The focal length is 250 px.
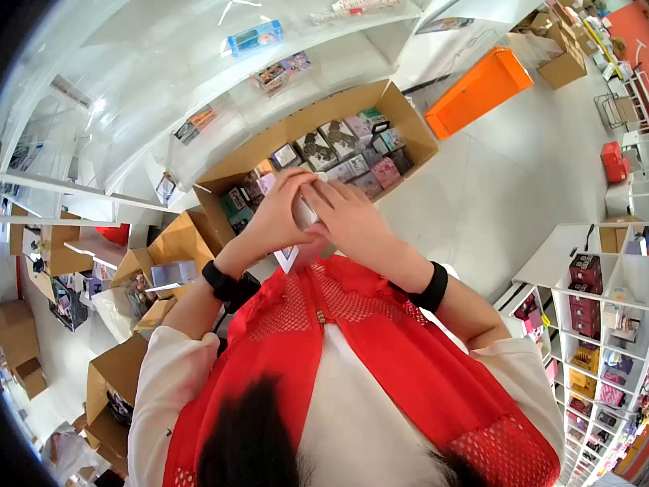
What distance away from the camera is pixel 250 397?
177 mm

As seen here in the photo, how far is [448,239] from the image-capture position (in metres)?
1.393

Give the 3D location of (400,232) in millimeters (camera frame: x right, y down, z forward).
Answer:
(436, -64, 1388)

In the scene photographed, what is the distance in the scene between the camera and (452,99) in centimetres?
106.7

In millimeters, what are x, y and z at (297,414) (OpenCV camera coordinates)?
(-26, 137, 166)

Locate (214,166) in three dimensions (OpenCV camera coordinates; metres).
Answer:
(-0.386, -0.260, 0.776)

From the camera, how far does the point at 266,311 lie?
1.218ft

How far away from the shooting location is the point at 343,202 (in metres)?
0.319

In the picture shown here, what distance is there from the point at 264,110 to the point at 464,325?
3.032 ft

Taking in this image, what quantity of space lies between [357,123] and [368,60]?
29.8 cm

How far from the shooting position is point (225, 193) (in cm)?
93.0

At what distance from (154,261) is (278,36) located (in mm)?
1021

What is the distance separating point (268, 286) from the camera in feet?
1.379

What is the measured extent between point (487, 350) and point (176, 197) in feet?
3.295

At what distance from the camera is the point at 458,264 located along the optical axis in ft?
4.547

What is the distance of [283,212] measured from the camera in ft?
1.081
